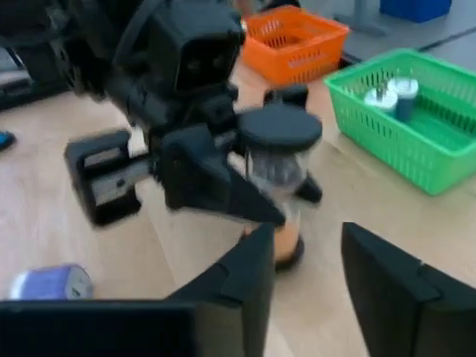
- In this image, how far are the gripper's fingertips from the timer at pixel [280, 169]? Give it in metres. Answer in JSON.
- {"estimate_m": 0.07}
